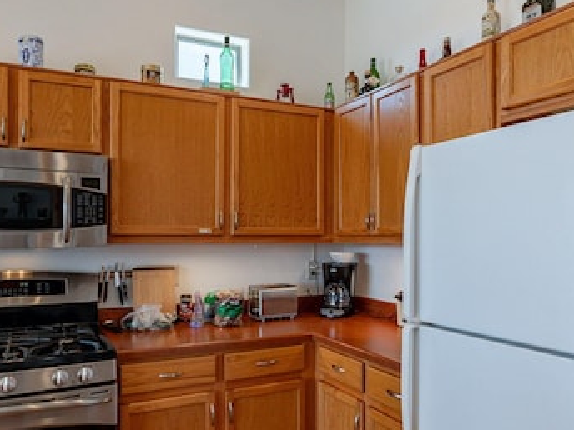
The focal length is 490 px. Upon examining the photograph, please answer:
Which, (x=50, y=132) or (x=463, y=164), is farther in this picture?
(x=50, y=132)

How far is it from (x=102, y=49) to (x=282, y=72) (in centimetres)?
112

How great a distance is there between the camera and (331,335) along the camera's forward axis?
2389 mm

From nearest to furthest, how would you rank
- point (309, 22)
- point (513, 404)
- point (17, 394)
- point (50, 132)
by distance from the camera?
point (513, 404) < point (17, 394) < point (50, 132) < point (309, 22)

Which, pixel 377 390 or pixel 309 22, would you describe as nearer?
pixel 377 390

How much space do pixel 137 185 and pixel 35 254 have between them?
2.07 feet

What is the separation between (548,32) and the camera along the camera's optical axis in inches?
69.3

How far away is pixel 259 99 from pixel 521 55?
139 centimetres

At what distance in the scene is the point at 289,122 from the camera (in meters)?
2.85

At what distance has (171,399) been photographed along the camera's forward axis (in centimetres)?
212

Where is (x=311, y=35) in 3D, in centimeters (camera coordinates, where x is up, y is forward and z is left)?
(119, 333, -15)

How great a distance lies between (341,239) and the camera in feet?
9.48

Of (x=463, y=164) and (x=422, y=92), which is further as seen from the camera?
(x=422, y=92)

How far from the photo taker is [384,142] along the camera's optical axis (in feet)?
8.38

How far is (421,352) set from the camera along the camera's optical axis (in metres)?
1.54

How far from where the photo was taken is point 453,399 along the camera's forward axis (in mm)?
1419

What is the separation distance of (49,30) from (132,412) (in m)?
1.97

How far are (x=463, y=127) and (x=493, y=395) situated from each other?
1161 mm

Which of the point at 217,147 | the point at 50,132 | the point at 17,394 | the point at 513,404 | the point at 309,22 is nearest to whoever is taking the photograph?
the point at 513,404

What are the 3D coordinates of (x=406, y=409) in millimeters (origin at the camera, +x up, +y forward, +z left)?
(-628, 1561, -381)

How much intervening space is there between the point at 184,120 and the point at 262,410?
1523 mm

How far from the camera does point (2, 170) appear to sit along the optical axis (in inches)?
82.0

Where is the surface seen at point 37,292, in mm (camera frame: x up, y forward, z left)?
(-387, 2340, 1240)
